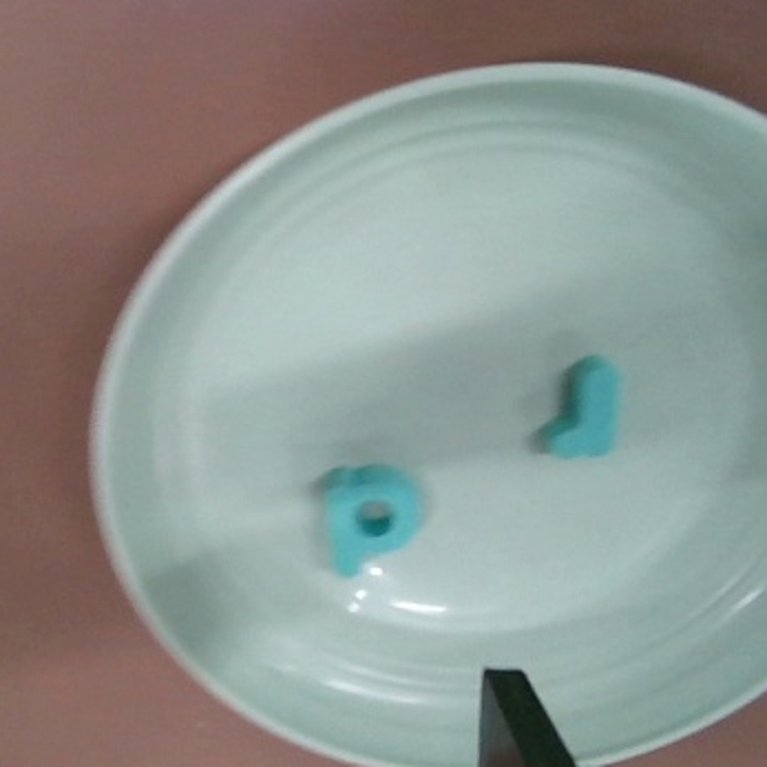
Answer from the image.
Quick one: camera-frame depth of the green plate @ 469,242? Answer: 20.4 cm
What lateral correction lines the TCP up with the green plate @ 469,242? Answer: right by 5.2 cm
